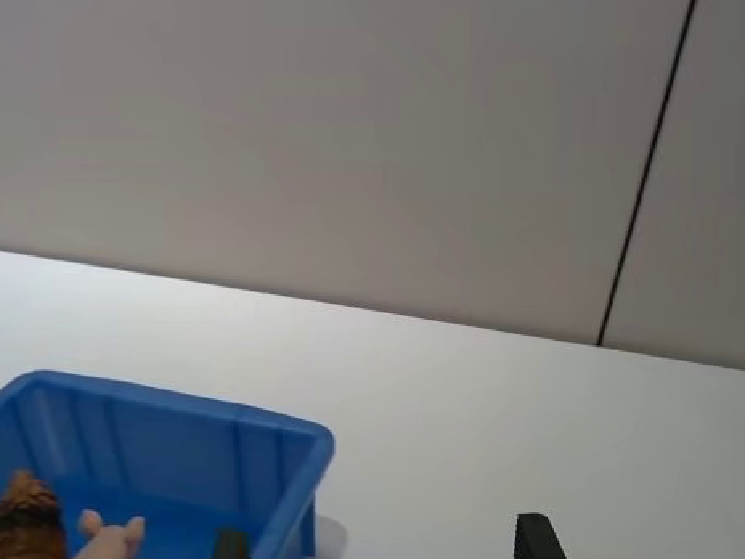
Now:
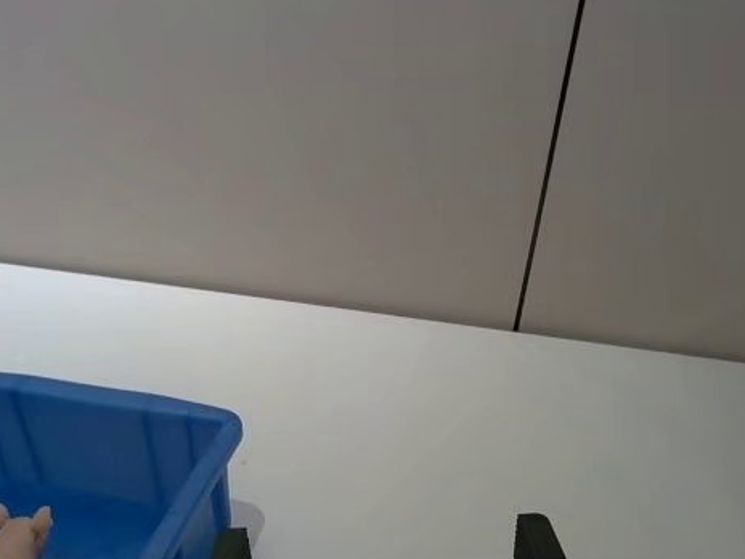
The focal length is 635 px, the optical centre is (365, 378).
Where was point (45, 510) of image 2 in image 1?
[138, 520]
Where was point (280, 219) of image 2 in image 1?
[360, 226]
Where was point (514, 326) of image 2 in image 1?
[598, 341]
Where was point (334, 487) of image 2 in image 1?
[420, 505]
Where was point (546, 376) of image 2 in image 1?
[637, 395]
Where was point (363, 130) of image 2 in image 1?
[451, 137]
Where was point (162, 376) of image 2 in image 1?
[242, 384]
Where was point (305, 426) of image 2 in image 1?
[387, 439]
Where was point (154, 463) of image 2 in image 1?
[242, 474]
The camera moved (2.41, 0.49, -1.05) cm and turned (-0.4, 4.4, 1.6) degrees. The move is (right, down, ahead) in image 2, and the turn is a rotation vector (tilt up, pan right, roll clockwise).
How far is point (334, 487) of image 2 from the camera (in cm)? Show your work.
Same point in image 1: (420, 505)
Lens distortion: small
Corrected for the turn = (420, 505) rotated by (0.4, -4.4, -1.6) degrees = (375, 499)
Parallax in x = 375 − 334 = 41 px
Pixels from centre = 375 − 365 = 10 px
Depth = (focal length × move right − pixels from centre × move ahead) / parallax = (635 × 2.41 − 10 × (-1.05)) / 41 = (1530.35 − (-10.5)) / 41 = 1540.85 / 41 = 37.6 cm
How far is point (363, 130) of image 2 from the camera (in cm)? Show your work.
Same point in image 1: (451, 137)
Lens distortion: small
Corrected for the turn = (451, 137) rotated by (0.4, -4.4, -1.6) degrees = (395, 132)
Parallax in x = 395 − 363 = 32 px
Pixels from centre = 395 − 365 = 30 px
Depth = (focal length × move right − pixels from centre × move ahead) / parallax = (635 × 2.41 − 30 × (-1.05)) / 32 = (1530.35 − (-31.5)) / 32 = 1561.85 / 32 = 48.8 cm
